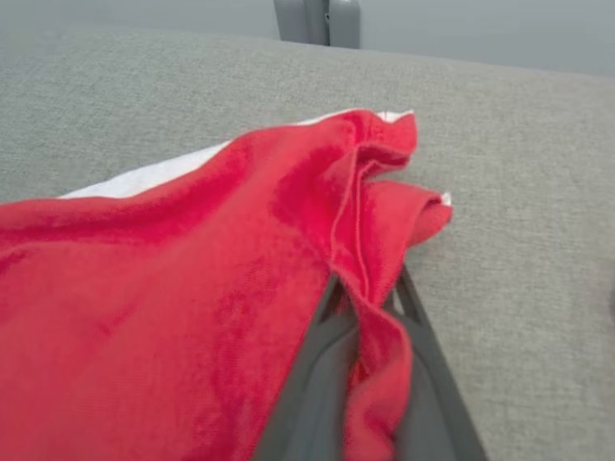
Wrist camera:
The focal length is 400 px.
Q1. Check whether the distance from the camera to point (x=576, y=131) is below 50cm. Return a boolean.
A1. True

Q2. Check whether the distance from the camera to point (x=551, y=317) is below 9cm. Return a boolean.
A2. False

Q3. Check whether the distance from the camera to point (x=108, y=42) is below 20cm. Return a boolean.
A3. False

Q4. Check whether the distance from the camera to point (x=26, y=99) is below 61cm. Return a boolean.
A4. True

Q5. Check whether the distance from the camera to point (x=132, y=230) is below 10cm. Return a boolean.
A5. False

Q6. Check whether the distance from the camera to point (x=396, y=21) is below 30cm. Return a boolean.
A6. False

Q7. Is it more than 26cm from the camera to point (x=554, y=133)? Return a boolean.
A7. False

Q8. I want to know how far point (x=108, y=42) is from point (x=132, y=230). In centimeters, please.
A8. I get 19.4cm.

